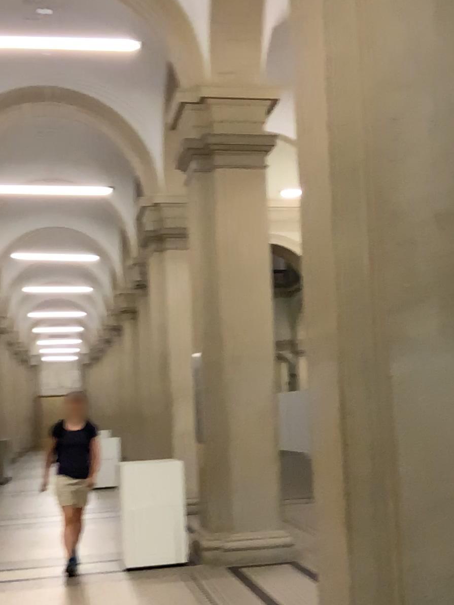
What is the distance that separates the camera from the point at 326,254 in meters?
4.31

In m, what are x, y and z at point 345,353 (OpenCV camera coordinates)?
(0.60, 0.26, 4.14)

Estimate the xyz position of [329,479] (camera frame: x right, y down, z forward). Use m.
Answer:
(0.54, 0.92, 4.19)

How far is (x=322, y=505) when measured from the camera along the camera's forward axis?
4.28 m

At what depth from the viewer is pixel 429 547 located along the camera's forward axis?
12.7 feet

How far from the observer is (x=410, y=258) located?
406cm

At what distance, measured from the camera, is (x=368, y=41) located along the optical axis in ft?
14.0

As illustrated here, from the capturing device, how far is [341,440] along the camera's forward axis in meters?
4.12

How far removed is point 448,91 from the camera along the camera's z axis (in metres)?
4.29

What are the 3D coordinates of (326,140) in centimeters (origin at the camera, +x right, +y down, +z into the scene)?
(53, -87, 442)

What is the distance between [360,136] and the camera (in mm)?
4256

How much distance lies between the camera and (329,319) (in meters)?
4.21
